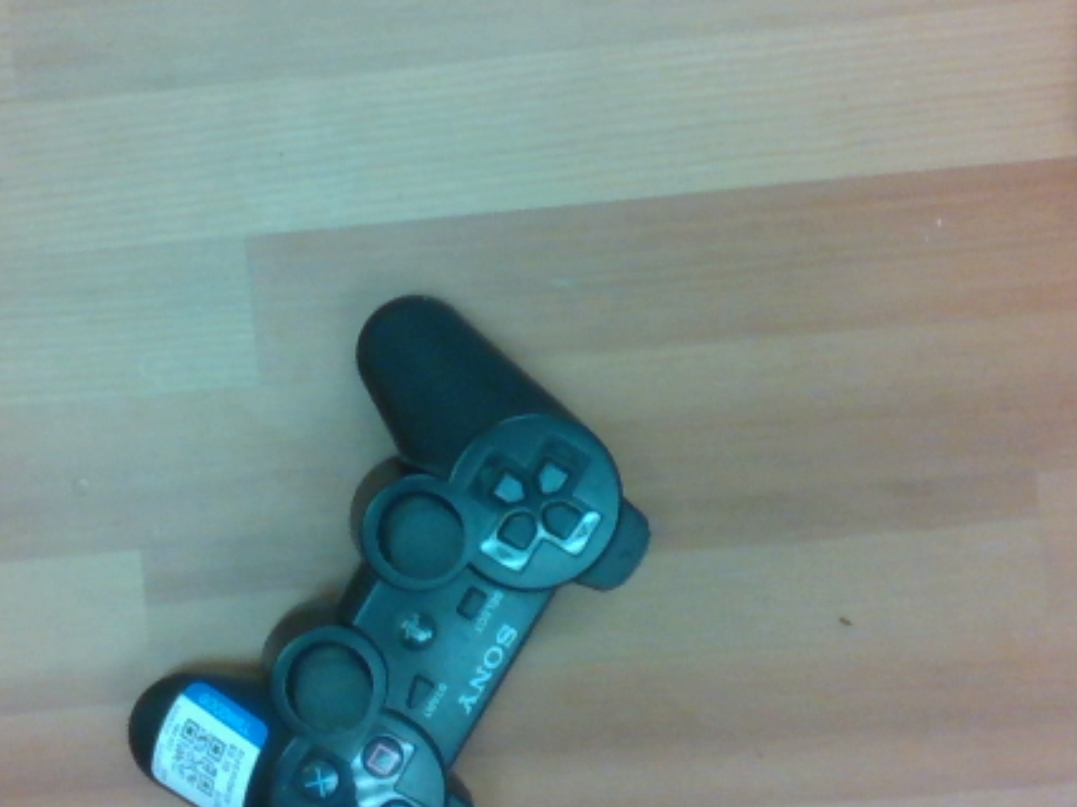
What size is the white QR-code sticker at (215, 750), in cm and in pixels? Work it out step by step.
Actual span ≈ 2.6 cm
Opposite edges: (188, 798), (239, 709)
Span in pixels = √((239 - 188)² + (798 - 709)²) = 103 px
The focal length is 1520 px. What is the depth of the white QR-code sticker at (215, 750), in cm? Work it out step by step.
Distance = focal length × actual span / span in pixels = 1520 × 2.6 / 103 = 38.4 cm
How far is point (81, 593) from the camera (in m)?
0.42
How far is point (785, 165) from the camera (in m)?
0.42
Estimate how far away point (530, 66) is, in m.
0.42
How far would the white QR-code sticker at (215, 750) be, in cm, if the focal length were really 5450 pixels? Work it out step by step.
Distance = focal length × actual span / span in pixels = 5450 × 2.6 / 103 = 137.6 cm
